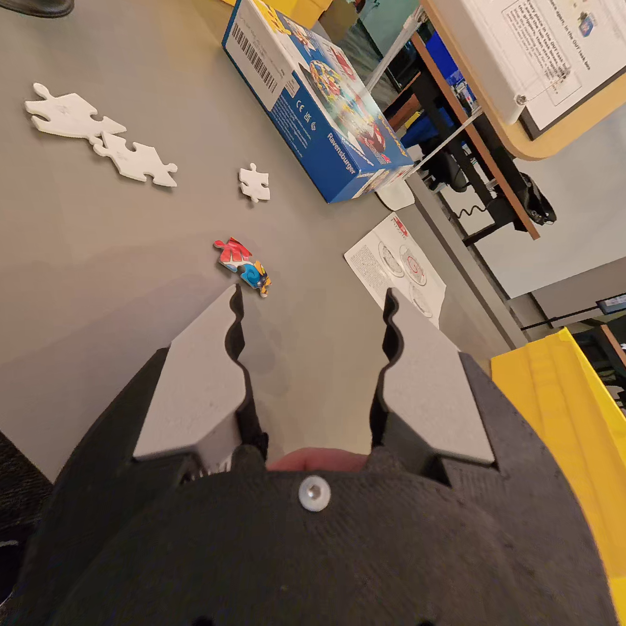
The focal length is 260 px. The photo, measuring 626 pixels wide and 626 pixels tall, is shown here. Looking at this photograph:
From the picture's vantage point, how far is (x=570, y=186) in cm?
329.7

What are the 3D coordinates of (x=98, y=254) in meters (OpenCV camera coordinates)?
(-0.099, -0.027, 0.122)

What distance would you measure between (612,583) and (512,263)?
190.34 inches

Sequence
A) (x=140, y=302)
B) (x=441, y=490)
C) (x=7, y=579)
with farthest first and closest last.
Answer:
(x=7, y=579)
(x=140, y=302)
(x=441, y=490)

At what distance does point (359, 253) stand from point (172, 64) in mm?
222

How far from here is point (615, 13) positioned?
0.321m

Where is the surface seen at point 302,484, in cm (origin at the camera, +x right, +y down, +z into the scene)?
(-0.2, 3.3, 5.1)

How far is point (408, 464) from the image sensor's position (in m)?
0.069

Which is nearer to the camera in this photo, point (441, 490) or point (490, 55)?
point (441, 490)

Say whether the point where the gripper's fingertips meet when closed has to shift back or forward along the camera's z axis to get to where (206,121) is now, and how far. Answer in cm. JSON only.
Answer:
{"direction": "forward", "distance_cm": 5.5}

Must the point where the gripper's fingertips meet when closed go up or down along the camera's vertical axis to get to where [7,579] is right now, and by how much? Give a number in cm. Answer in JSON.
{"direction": "down", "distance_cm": 44.4}

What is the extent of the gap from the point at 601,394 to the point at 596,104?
15.11 inches

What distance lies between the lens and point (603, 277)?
3.631 meters

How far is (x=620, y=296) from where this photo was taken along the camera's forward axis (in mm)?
2249

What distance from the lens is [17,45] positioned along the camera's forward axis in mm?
135

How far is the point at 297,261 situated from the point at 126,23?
0.211m

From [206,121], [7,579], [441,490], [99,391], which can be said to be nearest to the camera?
[441,490]

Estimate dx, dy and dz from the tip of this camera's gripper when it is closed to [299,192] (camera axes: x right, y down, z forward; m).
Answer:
(-0.013, -0.102, 0.103)

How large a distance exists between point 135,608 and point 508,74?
470 mm

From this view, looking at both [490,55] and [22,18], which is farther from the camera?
[490,55]

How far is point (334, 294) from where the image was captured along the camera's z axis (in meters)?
0.227

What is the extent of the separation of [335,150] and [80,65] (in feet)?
0.613

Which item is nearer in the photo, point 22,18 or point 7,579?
point 22,18

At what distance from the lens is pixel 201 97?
0.215m

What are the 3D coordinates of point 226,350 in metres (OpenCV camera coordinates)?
(-0.029, 0.013, 0.088)

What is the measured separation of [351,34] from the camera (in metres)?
4.331

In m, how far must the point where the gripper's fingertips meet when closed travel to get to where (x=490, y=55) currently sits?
0.364
